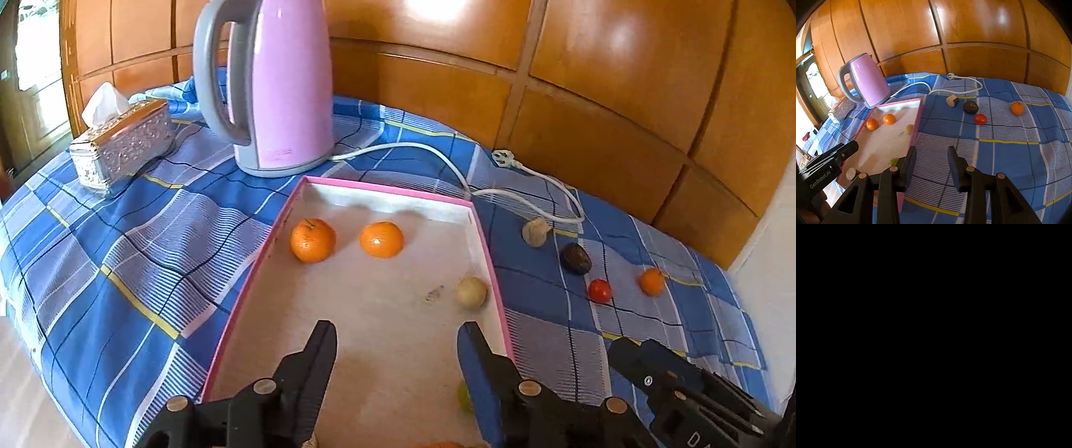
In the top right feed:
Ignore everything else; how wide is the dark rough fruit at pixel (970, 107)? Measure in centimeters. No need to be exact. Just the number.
4
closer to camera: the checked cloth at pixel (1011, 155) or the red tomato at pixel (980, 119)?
checked cloth
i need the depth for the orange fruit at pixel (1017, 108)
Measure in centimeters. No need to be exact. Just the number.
21
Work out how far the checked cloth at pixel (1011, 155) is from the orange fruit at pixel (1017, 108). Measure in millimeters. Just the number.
134
